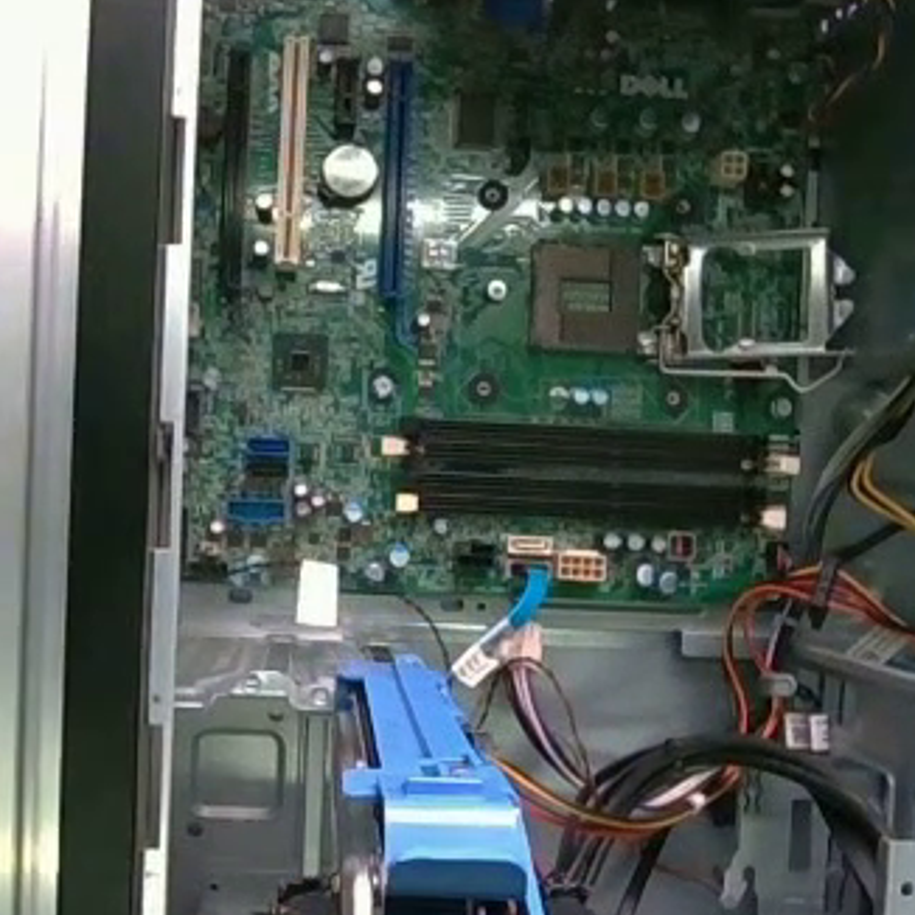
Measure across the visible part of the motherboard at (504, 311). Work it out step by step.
Physical size ≈ 21.8 cm
Edge pixels: (489, 590), (520, 32)
Size in the image = √((520 - 489)² + (590 - 32)²) = 559 px
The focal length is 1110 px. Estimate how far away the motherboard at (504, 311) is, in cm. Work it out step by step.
Depth = focal length · physical size / size in the image = 1110 · 21.8 / 559 = 43.3 cm
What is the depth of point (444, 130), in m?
0.431
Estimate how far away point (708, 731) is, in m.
0.451
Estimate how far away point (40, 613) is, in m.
0.450
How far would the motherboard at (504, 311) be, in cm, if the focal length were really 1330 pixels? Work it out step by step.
Depth = focal length · physical size / size in the image = 1330 · 21.8 / 559 = 51.9 cm
